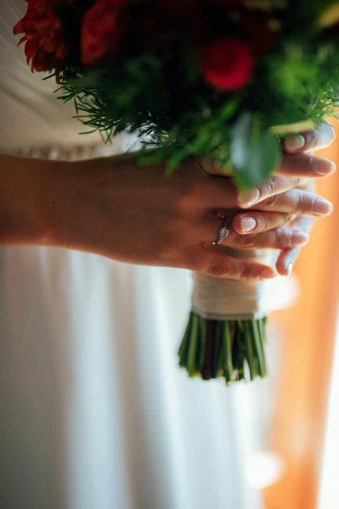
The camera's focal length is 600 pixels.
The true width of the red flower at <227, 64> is 35mm.
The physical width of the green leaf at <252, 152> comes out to 34mm.
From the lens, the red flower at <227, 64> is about 399mm away.
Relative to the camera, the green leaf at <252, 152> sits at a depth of 403mm.
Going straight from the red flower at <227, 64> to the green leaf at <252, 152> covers 61mm.
